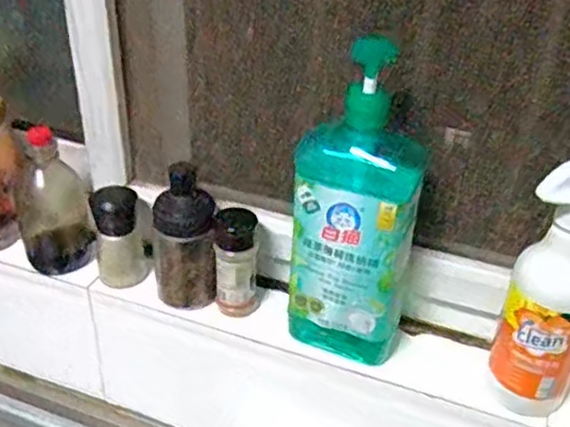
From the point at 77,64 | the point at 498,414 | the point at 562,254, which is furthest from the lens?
the point at 77,64

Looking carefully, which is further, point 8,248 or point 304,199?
point 8,248

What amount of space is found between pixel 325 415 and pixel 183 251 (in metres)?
0.225

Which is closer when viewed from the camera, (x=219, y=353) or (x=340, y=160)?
(x=340, y=160)

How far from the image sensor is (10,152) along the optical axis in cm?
68.4

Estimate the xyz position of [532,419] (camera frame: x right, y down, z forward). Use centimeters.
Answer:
(20.4, 17.0, 54.7)

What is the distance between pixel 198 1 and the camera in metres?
0.626

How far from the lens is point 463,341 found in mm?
623

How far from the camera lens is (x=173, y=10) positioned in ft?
2.069

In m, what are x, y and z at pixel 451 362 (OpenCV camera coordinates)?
(0.149, 0.133, 0.596)

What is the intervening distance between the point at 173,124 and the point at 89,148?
0.284 ft

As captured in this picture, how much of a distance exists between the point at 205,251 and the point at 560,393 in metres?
0.327

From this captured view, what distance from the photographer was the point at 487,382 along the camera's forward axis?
578 millimetres

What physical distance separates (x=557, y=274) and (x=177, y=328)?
0.385 metres

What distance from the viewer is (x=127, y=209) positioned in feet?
2.101

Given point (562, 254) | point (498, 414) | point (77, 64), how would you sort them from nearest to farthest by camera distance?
point (562, 254), point (498, 414), point (77, 64)

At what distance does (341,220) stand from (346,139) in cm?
6.4

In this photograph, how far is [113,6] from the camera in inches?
23.67

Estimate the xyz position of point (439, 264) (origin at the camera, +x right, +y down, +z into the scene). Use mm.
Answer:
(144, 48, 624)

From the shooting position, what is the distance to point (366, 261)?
20.73 inches

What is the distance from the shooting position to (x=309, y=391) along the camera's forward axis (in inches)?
26.85

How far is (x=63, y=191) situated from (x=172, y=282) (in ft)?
0.487
